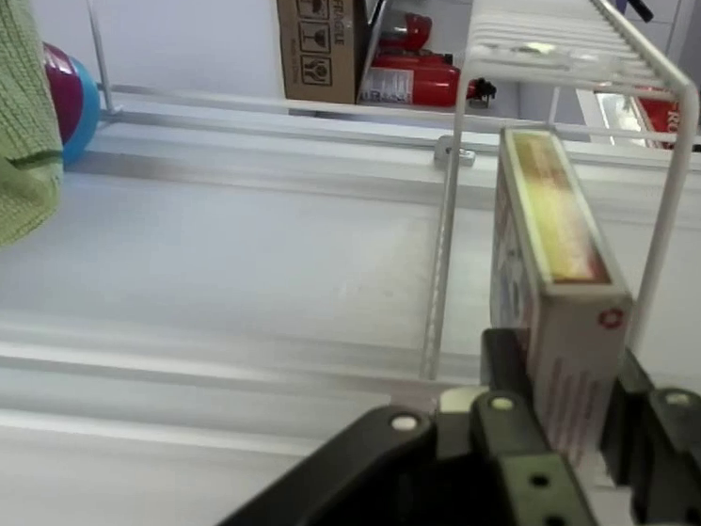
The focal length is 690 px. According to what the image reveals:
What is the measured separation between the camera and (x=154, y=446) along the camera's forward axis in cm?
23.0

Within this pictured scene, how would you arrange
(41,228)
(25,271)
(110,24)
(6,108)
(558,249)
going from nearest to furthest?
(558,249) → (6,108) → (25,271) → (41,228) → (110,24)

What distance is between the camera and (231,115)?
1.637ft

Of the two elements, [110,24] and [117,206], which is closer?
[117,206]

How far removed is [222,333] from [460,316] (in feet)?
0.34

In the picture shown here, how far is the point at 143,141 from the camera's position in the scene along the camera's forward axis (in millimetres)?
475

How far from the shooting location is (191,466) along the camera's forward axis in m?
0.22

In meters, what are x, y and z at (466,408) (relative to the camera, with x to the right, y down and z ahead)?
(0.023, 0.029, 0.133)

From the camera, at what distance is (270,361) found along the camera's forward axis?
0.28 meters

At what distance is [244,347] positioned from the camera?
0.945 feet

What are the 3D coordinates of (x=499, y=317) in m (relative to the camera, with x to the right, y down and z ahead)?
(0.042, 0.015, 0.191)

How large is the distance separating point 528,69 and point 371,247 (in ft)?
0.58

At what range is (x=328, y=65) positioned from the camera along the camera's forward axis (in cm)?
105.4

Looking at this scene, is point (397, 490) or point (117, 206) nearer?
point (397, 490)

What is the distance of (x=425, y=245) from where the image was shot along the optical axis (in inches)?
14.54

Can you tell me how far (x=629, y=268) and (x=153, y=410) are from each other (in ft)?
0.80

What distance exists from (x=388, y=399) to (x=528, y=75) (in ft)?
0.41

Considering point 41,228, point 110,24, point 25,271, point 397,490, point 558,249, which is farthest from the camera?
point 110,24

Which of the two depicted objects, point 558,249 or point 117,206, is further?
point 117,206

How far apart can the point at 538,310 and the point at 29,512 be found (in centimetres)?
16.2

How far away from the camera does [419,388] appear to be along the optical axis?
261mm

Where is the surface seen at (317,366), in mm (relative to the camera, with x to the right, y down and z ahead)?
(-13, 41, 277)
